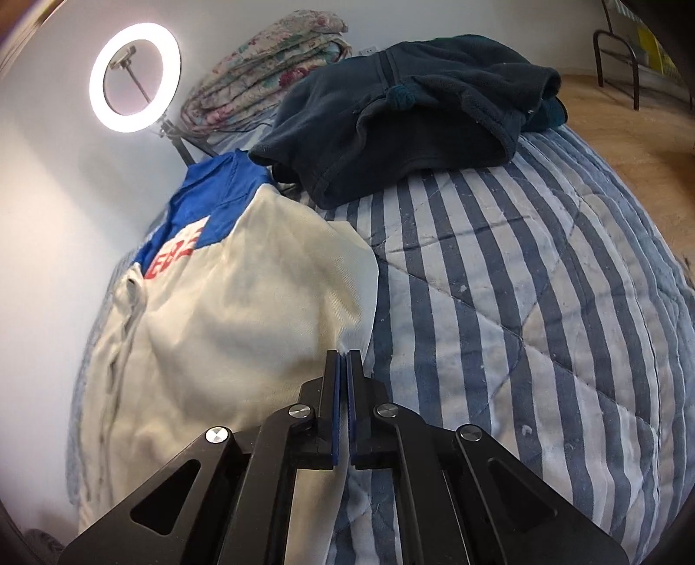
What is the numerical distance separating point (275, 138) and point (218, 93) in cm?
94.5

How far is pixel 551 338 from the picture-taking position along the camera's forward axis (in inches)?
3.78

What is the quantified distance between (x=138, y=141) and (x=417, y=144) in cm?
105.6

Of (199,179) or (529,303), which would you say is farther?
(199,179)

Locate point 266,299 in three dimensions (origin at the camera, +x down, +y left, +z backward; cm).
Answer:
(0.6, 4.5, -15.7)

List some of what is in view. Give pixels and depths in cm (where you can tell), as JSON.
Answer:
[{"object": "dark navy fleece garment", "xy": [413, 122], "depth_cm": 16.6}, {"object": "lit ring light", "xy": [135, 78]}, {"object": "blue-and-white striped quilt", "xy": [521, 304], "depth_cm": 11.2}, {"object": "folded floral blanket", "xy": [278, 61]}]

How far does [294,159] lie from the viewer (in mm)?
213

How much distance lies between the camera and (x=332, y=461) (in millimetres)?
66

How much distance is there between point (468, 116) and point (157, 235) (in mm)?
524

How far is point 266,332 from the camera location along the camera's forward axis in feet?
0.480

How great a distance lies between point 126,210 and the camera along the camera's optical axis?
64.4cm

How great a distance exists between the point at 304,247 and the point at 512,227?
13.0 centimetres

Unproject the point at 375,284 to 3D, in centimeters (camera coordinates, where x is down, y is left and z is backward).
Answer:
(-0.2, -2.0, -15.0)

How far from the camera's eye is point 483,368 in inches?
4.24

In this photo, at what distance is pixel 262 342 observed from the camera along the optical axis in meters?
0.145

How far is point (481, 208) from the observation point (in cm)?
15.3

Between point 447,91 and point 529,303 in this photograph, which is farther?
point 447,91

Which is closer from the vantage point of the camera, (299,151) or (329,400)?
(329,400)
